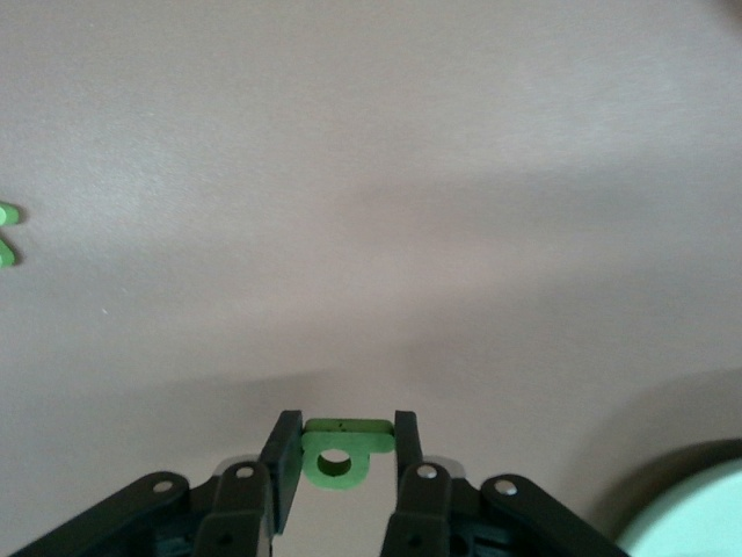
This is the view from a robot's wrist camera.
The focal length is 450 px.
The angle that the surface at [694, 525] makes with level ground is 2°.
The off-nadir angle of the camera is 11°.
